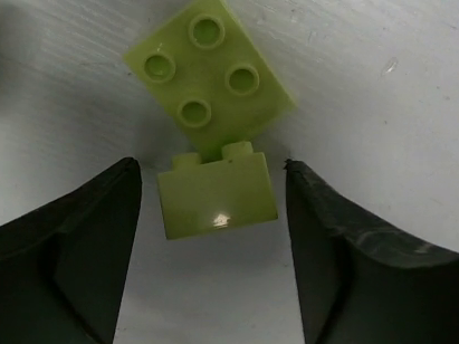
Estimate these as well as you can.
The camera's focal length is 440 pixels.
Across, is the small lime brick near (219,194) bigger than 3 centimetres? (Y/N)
N
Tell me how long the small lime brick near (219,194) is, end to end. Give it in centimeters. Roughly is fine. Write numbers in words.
three centimetres
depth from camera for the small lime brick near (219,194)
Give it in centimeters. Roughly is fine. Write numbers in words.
twelve centimetres
